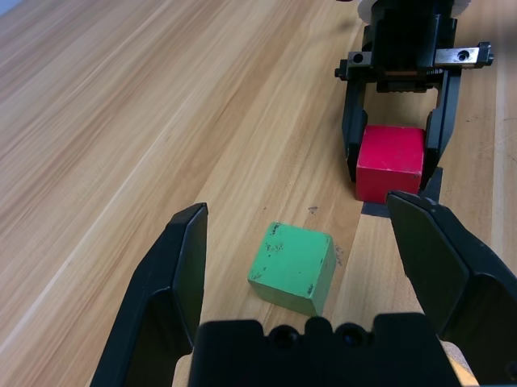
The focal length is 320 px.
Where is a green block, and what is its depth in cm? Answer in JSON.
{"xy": [292, 272], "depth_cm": 18.3}
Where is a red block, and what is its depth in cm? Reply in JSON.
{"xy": [390, 163], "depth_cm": 21.1}
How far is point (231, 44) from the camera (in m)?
0.41
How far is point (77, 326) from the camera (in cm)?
24.1
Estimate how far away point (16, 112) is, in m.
0.46
